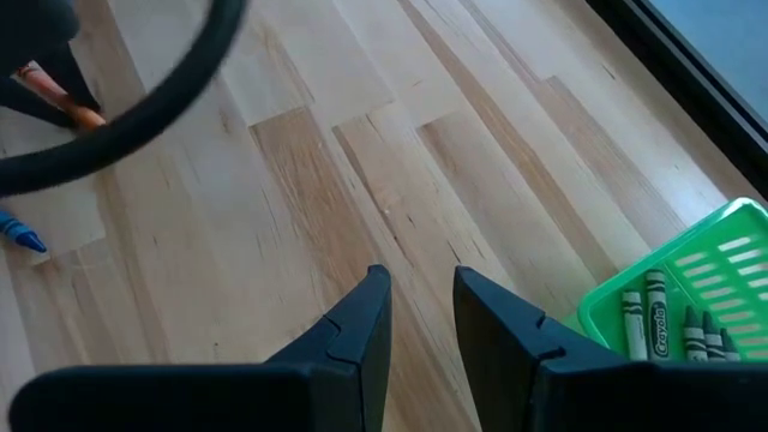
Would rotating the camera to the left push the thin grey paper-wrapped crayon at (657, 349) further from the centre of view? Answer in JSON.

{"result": "yes"}

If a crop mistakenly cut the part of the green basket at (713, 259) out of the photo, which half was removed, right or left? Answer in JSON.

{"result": "right"}

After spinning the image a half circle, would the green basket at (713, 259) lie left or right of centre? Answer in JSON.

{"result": "left"}

